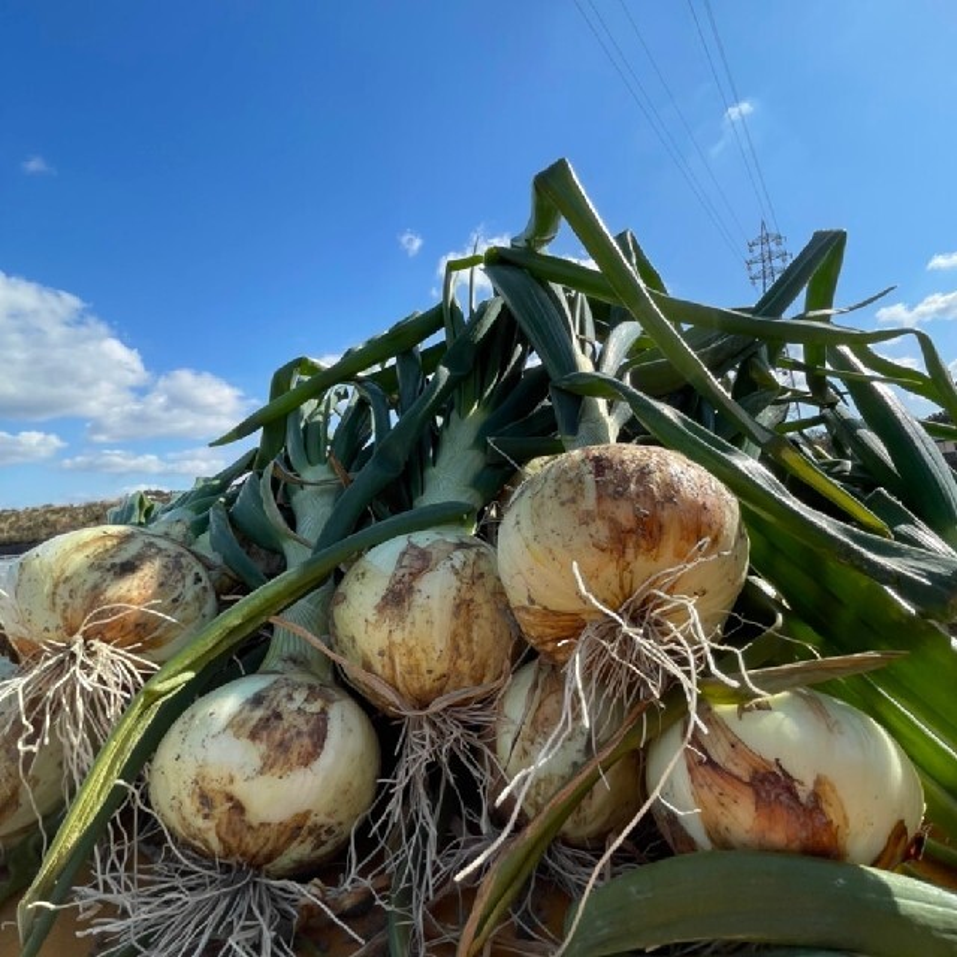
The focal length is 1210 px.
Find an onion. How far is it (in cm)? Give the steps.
Pixel: (426, 684)
Endpoints: (423, 938), (426, 531)
Apparent size = sqrt((426 - 423)**2 + (938 - 531)**2) = 407 px
Actual size ~ 19.0 cm
Depth = focal length * actual size / apparent size = 1210 * 19.0 / 407 = 56.5 cm
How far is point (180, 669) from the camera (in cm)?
55.1
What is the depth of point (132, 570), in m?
0.635
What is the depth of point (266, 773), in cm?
53.5
